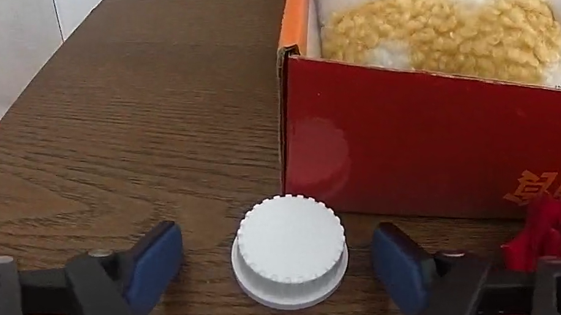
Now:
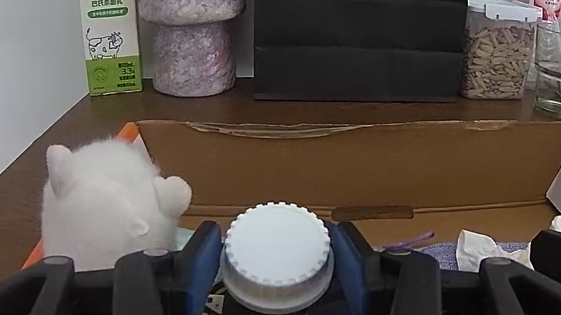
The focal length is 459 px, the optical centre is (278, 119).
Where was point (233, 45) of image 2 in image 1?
out of view
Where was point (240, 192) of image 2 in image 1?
out of view
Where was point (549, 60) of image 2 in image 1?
out of view
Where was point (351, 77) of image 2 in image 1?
out of view
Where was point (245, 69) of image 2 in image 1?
out of view
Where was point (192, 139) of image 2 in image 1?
out of view
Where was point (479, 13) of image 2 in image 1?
out of view
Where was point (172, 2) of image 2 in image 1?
out of view
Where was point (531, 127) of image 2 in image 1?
out of view
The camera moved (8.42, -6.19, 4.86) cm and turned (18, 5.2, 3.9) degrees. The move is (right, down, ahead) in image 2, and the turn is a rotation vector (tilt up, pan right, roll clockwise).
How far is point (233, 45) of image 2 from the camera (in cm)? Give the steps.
Match in image 1: out of view, so can't triangulate
Depth by eye ~ 58.6 cm
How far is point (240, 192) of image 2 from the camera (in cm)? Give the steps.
Match in image 1: out of view, so can't triangulate
Depth by eye ~ 31.0 cm
